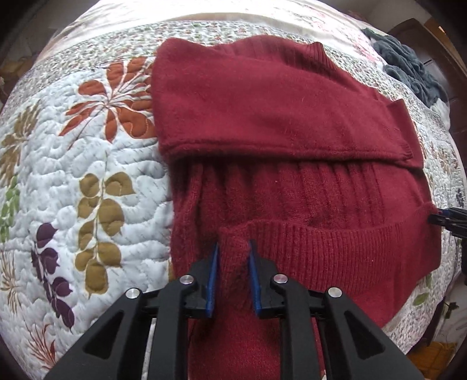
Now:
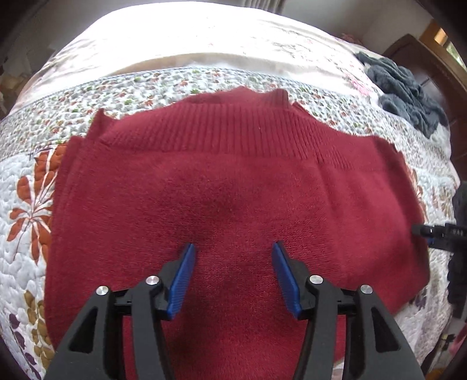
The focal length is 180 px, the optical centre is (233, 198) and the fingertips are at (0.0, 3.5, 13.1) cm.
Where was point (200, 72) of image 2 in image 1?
[250, 26]
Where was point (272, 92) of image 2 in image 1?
[313, 44]
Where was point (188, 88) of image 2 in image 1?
[249, 34]
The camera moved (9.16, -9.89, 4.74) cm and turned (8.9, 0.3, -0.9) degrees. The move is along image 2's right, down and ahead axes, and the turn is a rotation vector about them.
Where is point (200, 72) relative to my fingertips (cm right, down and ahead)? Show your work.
Same point in image 1: (250, 26)
Lens distortion: too large to triangulate
Estimated depth ≈ 23.5 cm
Right of the camera ≈ -5.5 cm
Down from the camera ≈ -20.4 cm
Offset = (right, down, depth) − fingertips = (-5.5, -20.4, 23.5) − (0.0, 3.5, 13.1) = (-5.5, -23.9, 10.4) cm
Between the fingers? no
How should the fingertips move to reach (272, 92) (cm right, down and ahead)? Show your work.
Same point in image 1: (313, 44)
Lens distortion: too large to triangulate
Estimated depth ≈ 18.7 cm
Right of the camera ≈ 4.7 cm
Down from the camera ≈ -12.8 cm
Offset = (right, down, depth) − fingertips = (4.7, -12.8, 18.7) − (0.0, 3.5, 13.1) = (4.7, -16.3, 5.6) cm
Between the fingers? no
